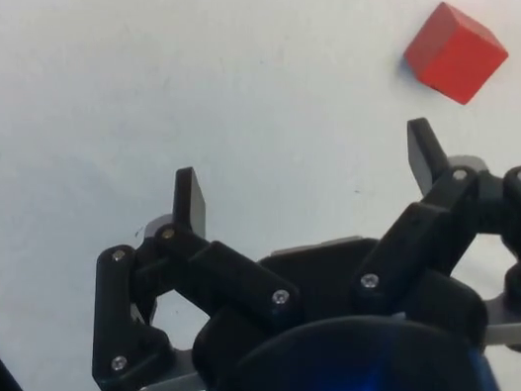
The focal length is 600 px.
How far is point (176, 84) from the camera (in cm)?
51.3
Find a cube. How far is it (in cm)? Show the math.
Position in the image: (454, 52)
Edges: (419, 30), (487, 79)
Span in pixels = √((487 − 419)² + (79 − 30)²) = 84 px
Actual span ≈ 6.6 cm
Depth = focal length × actual span ÷ span in pixels = 600 × 6.6 ÷ 84 = 47.1 cm
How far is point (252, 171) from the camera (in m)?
0.570
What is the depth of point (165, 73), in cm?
50.6
